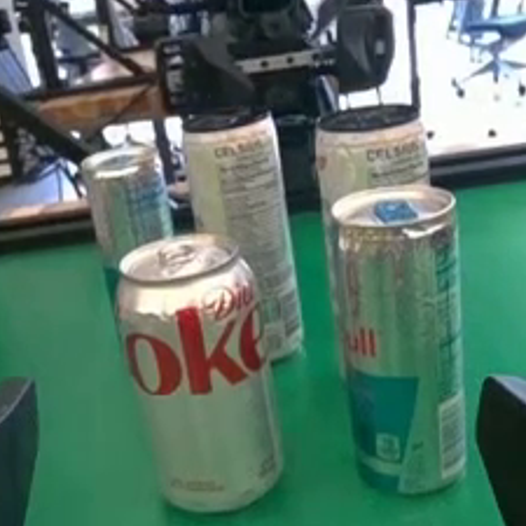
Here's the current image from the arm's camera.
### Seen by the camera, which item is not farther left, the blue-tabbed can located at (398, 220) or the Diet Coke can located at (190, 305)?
The blue-tabbed can

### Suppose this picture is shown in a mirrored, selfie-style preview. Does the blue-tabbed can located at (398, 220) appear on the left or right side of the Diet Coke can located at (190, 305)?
Left

